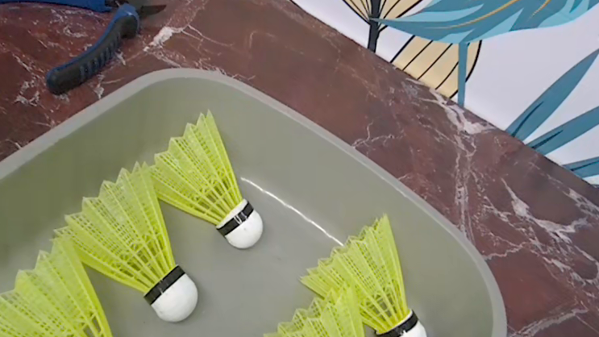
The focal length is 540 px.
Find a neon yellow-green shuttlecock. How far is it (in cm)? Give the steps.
Pixel: (118, 232)
Edges: (99, 192), (194, 306)
Size in the image = sqrt((194 - 99)^2 + (306 - 192)^2) = 148 px
True size ≈ 7.7 cm
Distance = focal length * true size / size in the image = 540 * 7.7 / 148 = 28.1 cm
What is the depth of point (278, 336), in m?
0.321
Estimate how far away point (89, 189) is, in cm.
33.3
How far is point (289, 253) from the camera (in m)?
0.365
